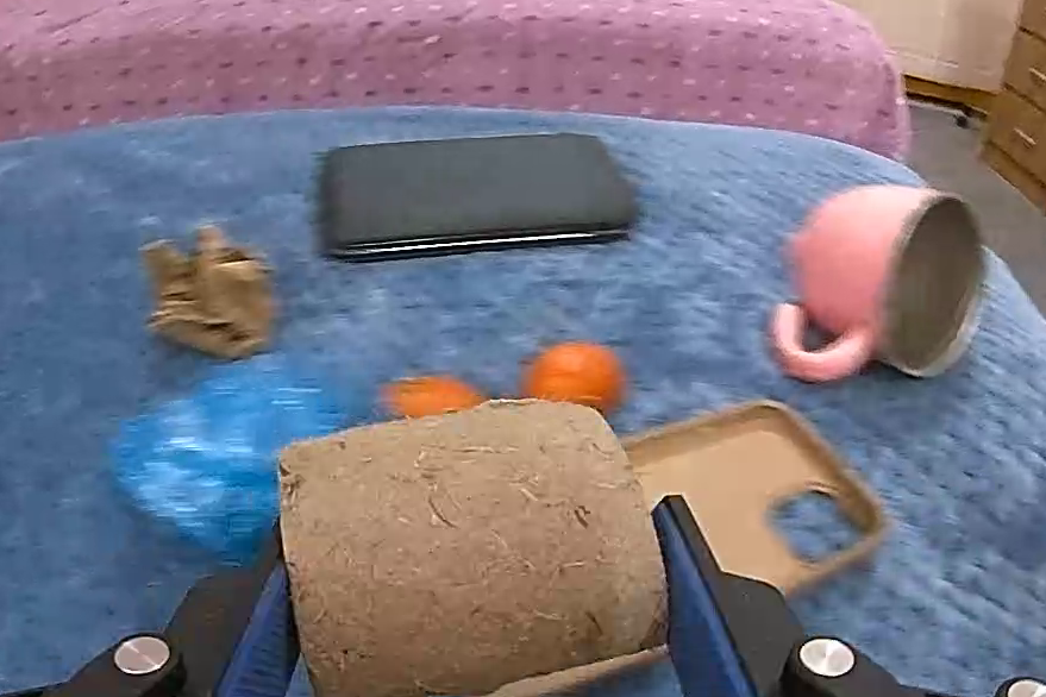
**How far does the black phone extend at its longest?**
Probably 157 mm.

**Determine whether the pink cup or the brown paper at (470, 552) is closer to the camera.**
The brown paper, by the look of it.

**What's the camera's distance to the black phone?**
I'd estimate 358 mm.

